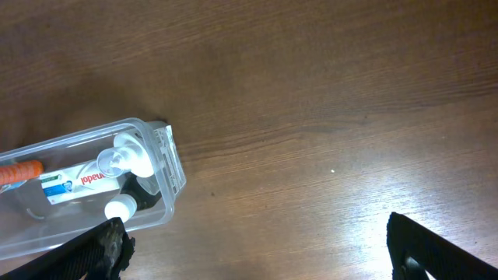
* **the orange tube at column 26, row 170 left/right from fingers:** 13.3 in to the left
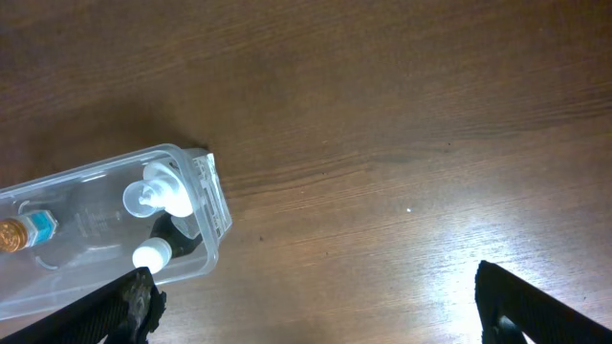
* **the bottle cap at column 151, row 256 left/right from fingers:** 5.6 in to the left
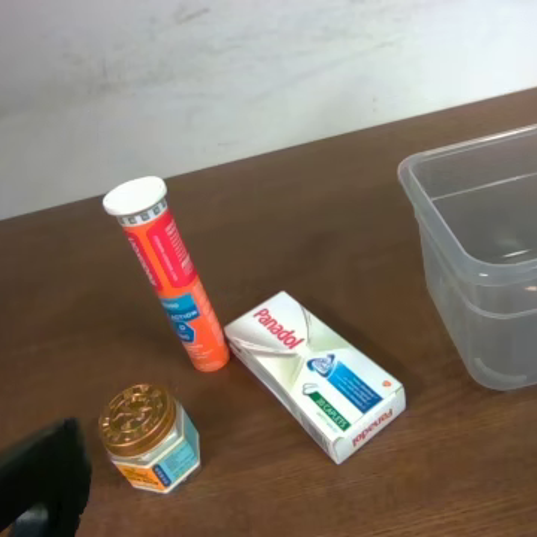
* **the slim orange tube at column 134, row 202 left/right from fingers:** 4.0 in to the left
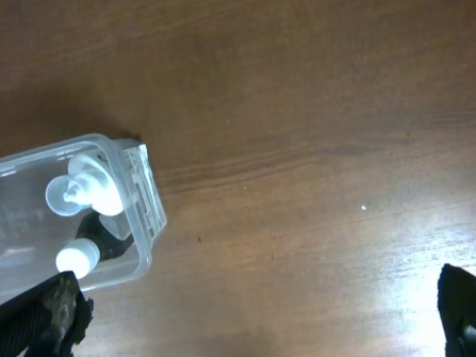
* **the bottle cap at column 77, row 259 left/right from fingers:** 5.6 in to the left
